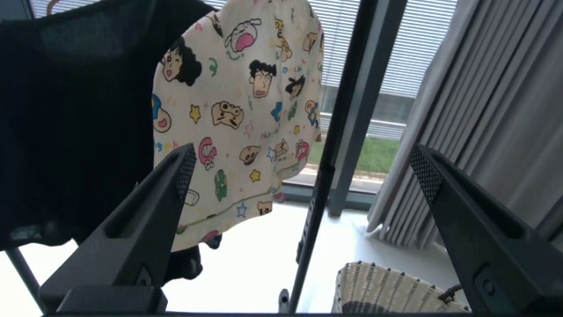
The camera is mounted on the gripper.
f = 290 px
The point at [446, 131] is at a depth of 119.6 centimetres.
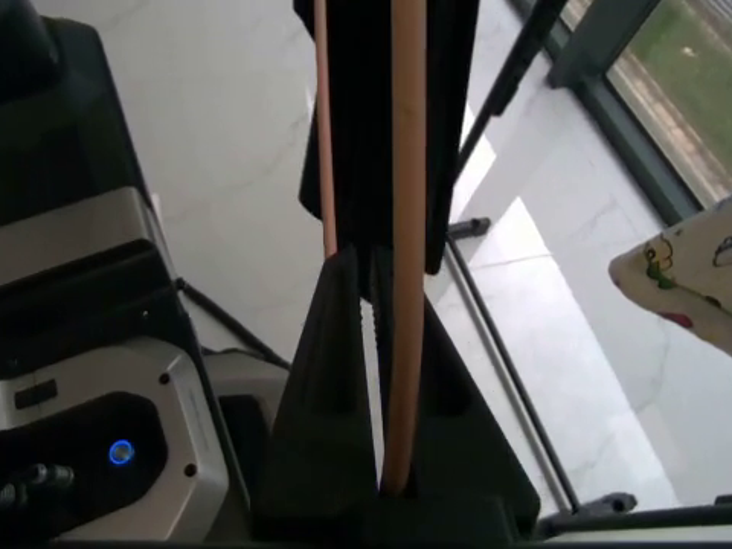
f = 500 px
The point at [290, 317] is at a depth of 122.0 centimetres.
